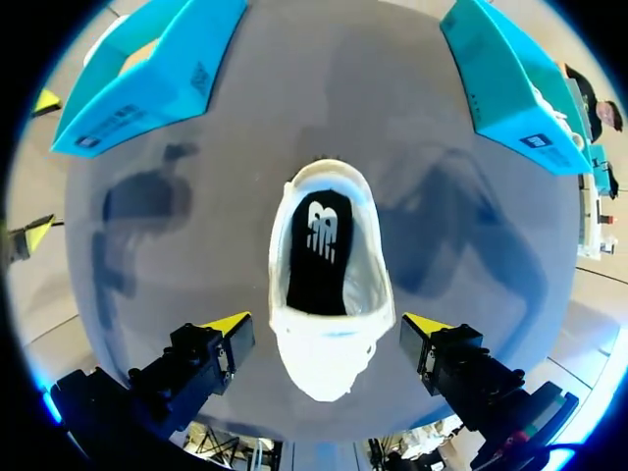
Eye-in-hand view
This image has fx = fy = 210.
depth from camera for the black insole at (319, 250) around 0.205 m
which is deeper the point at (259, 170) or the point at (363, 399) the point at (363, 399)
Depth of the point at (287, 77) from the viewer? around 0.213 m
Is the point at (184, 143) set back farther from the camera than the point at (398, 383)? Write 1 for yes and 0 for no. 0
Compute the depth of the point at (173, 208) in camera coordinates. around 0.226 m
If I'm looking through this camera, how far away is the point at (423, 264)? around 0.256 m
